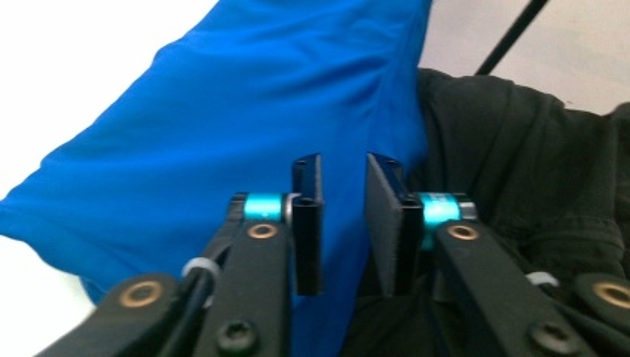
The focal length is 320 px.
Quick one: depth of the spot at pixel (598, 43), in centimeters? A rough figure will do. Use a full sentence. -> From the viewpoint of this photo, the spot at pixel (598, 43) is 124cm away.
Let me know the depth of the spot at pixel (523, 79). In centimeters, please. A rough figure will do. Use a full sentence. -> Looking through the camera, the spot at pixel (523, 79) is about 116cm away.
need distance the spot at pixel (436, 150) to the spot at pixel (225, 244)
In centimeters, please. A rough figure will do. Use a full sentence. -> Taking depth into account, the spot at pixel (436, 150) and the spot at pixel (225, 244) are 31cm apart.
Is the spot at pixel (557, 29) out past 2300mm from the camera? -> No
